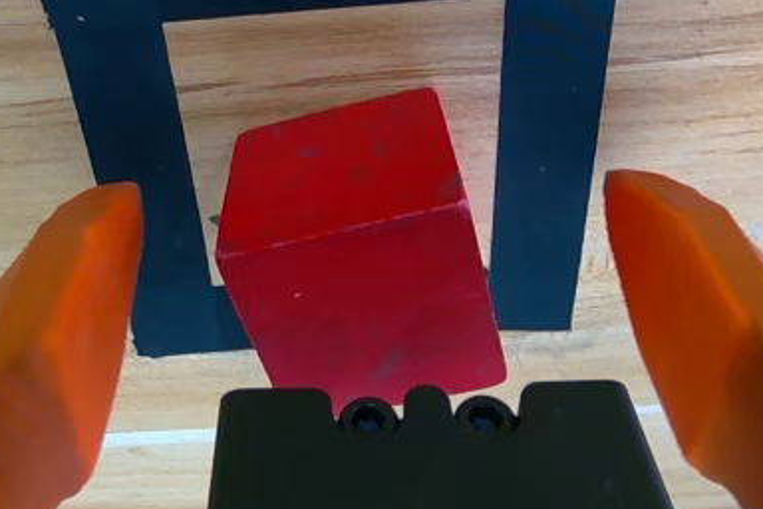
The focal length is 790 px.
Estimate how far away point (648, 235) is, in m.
0.12
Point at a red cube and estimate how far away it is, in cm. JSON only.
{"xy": [348, 245], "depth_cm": 11.5}
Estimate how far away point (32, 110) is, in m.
0.15
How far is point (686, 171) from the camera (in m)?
0.16
